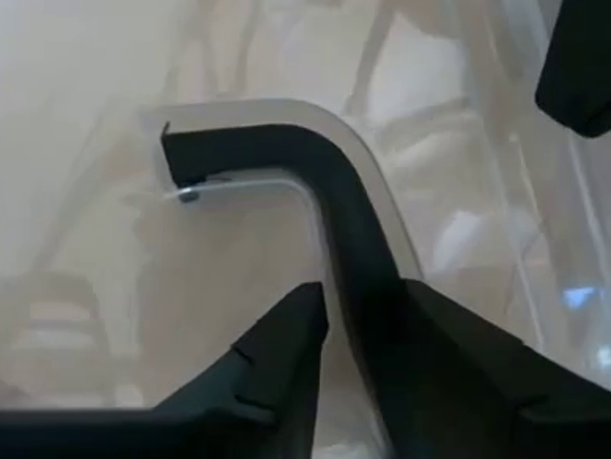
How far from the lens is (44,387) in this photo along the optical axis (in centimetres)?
10.2

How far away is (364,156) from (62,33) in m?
0.067

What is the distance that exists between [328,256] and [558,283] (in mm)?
56

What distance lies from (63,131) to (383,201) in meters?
0.067

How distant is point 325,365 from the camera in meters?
0.107

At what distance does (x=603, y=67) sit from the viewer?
0.090m

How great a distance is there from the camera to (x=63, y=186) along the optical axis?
0.102 meters

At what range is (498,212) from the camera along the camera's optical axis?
11.6 cm

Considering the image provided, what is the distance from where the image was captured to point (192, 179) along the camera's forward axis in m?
0.103

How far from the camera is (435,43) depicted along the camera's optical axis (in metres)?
0.114

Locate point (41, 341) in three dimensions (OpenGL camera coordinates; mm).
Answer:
(-52, -22, -102)

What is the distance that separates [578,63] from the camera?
94 millimetres

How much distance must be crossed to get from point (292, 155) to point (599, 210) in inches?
2.93

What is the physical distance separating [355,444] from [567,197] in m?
0.074

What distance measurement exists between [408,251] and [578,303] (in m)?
0.044

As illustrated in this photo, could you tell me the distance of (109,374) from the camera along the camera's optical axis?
10.2cm

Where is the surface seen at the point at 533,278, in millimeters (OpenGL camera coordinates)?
(52, -11, -117)

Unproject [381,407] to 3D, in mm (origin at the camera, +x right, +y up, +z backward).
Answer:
(16, -37, -108)
